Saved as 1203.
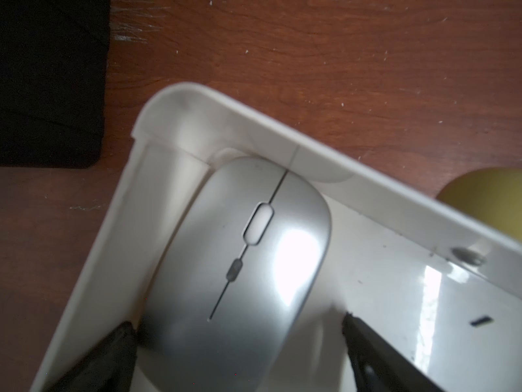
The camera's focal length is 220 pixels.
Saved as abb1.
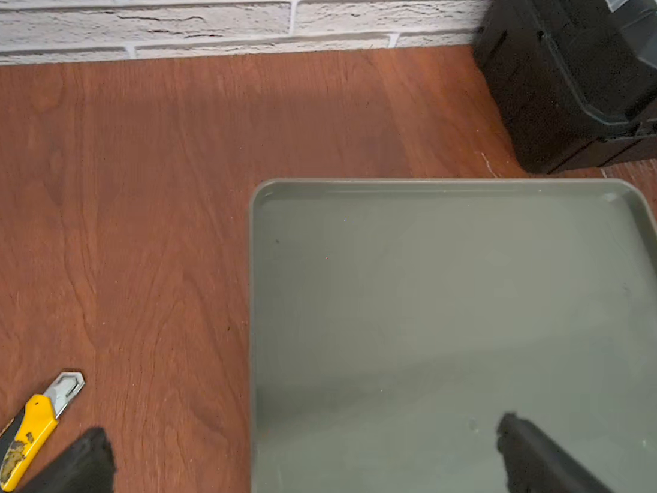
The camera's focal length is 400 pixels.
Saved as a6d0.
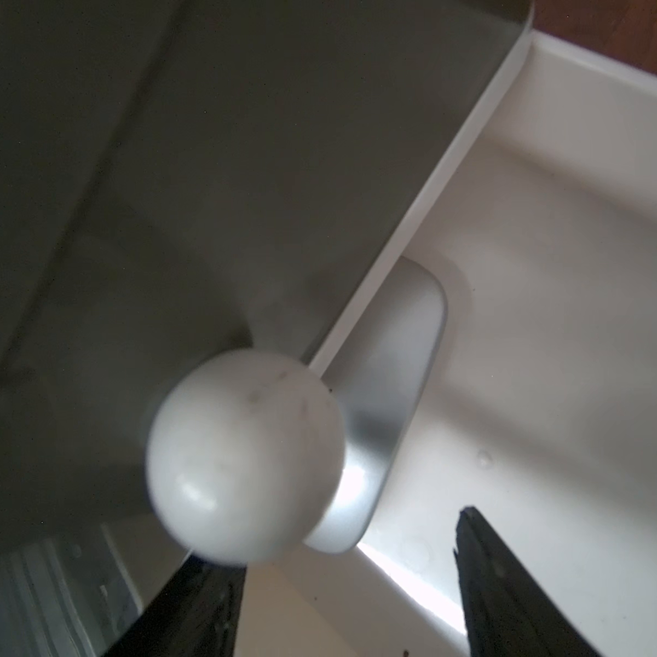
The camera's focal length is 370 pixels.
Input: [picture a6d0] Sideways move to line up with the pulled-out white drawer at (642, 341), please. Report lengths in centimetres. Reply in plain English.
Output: It comes to 14 cm right.
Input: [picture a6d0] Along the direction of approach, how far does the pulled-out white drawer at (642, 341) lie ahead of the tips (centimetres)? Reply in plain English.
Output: I'd say 9 cm.
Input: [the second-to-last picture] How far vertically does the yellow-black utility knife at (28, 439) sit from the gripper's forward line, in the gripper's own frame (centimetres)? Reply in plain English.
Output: It's 19 cm down.
